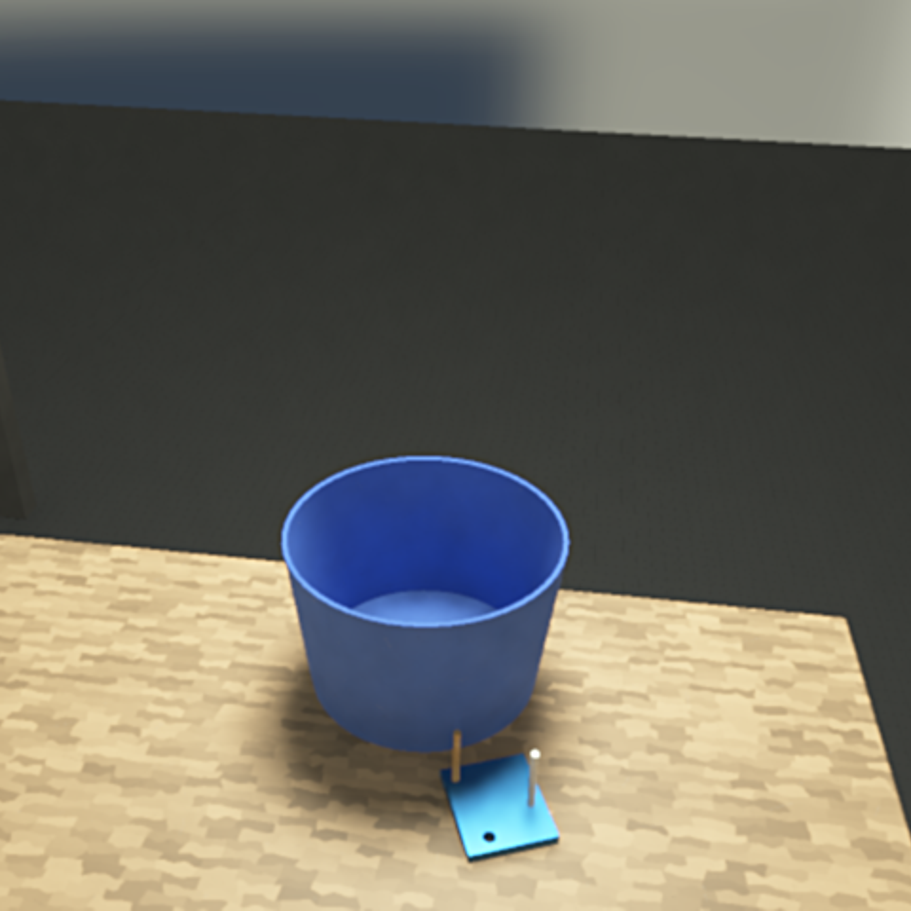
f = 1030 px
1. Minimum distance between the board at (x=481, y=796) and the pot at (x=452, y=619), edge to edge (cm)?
approximately 2.2 centimetres
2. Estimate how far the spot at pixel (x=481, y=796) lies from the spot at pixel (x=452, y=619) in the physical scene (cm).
approximately 19.1 centimetres
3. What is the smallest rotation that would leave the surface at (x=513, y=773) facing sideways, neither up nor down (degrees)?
approximately 90°
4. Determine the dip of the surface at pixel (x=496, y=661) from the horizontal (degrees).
approximately 84°
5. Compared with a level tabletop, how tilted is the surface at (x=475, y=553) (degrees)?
approximately 83°
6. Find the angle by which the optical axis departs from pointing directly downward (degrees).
approximately 58°
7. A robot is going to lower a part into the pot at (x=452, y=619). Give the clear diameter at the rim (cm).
approximately 20.9 centimetres
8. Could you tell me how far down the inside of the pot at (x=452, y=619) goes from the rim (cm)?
approximately 13.0 centimetres
